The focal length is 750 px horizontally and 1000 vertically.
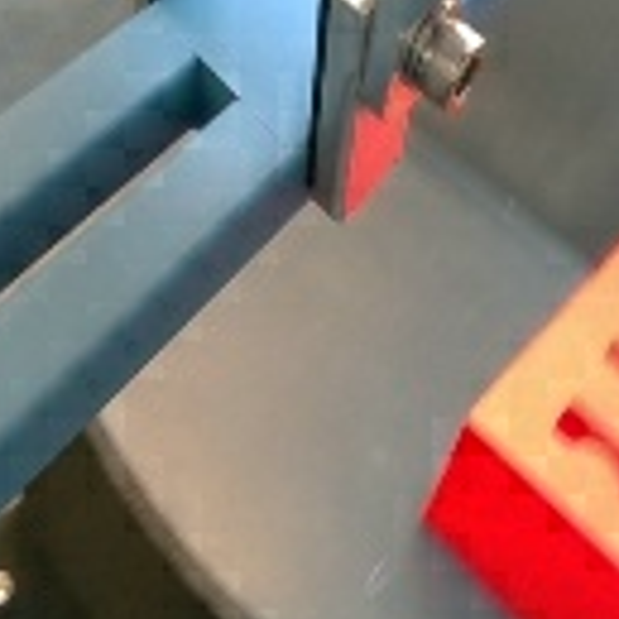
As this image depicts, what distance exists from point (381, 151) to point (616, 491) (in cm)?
23.5

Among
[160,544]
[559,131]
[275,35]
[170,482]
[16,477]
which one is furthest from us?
[559,131]

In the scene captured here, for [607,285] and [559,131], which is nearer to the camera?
[607,285]

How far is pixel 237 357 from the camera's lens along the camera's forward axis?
375mm

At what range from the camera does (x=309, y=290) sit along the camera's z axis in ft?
1.412

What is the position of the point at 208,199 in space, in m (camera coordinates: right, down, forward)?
(-0.016, -0.013, 0.118)

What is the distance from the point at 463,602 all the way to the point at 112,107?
0.836 feet

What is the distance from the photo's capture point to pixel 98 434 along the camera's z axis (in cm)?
23.3

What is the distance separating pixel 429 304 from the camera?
0.463 metres

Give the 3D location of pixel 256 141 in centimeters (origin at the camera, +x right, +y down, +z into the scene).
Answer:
(-0.9, -2.1, 12.4)

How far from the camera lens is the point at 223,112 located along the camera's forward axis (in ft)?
0.412

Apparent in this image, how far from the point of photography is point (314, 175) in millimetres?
130

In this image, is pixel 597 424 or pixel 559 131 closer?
pixel 597 424

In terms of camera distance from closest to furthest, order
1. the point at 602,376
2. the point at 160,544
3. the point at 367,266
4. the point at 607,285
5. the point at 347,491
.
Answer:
1. the point at 160,544
2. the point at 347,491
3. the point at 602,376
4. the point at 607,285
5. the point at 367,266

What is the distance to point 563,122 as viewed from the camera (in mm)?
560

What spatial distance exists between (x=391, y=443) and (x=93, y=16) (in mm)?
272

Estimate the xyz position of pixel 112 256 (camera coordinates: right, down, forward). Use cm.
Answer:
(-3.0, -0.6, 11.1)

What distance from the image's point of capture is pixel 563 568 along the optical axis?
0.313 m

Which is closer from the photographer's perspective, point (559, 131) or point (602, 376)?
point (602, 376)

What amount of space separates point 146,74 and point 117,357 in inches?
1.59

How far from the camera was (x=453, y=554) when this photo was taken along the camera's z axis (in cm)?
34.3

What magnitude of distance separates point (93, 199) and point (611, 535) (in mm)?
249

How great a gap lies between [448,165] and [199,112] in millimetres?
479
